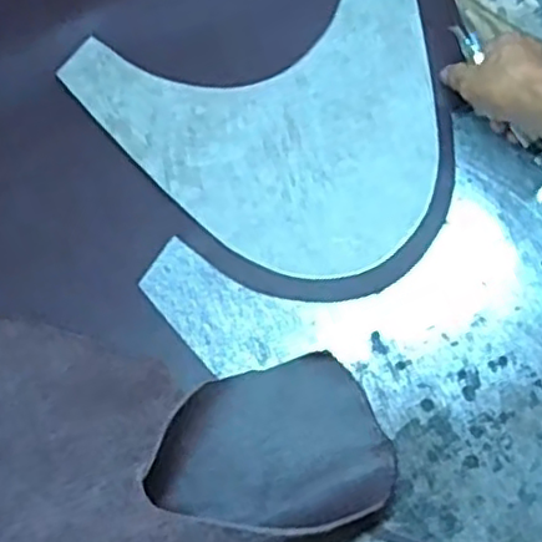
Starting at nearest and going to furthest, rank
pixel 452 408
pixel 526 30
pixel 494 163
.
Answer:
pixel 452 408 → pixel 494 163 → pixel 526 30

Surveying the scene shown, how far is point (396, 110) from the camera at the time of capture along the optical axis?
0.668m

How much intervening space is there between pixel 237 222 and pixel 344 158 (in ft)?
0.353

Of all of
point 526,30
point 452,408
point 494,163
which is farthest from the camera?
point 526,30

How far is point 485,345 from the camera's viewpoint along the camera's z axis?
59.8 cm

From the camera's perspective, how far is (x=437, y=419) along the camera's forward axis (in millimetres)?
583

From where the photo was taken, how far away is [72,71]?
2.367ft

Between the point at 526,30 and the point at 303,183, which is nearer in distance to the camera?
the point at 303,183

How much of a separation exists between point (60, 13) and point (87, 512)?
459mm

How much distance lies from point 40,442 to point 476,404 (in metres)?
0.330

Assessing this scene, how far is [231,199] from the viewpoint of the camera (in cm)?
66.5

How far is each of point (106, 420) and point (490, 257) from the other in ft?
1.077

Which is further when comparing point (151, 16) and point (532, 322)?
point (151, 16)

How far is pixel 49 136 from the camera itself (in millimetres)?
698

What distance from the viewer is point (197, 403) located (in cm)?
60.0

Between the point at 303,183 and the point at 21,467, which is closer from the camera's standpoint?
the point at 21,467

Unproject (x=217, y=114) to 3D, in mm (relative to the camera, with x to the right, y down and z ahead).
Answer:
(-48, -141, 696)

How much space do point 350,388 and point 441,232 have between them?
15.2cm

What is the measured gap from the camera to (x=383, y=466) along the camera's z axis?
57.7 centimetres

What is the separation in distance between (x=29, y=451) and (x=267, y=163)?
29.7 centimetres

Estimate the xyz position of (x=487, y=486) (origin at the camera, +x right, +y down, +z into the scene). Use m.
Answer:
(0.157, 0.156, 0.561)

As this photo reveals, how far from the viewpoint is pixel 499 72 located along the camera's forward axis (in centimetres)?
57.2

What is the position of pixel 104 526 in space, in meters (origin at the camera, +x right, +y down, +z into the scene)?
(-0.108, 0.167, 0.527)
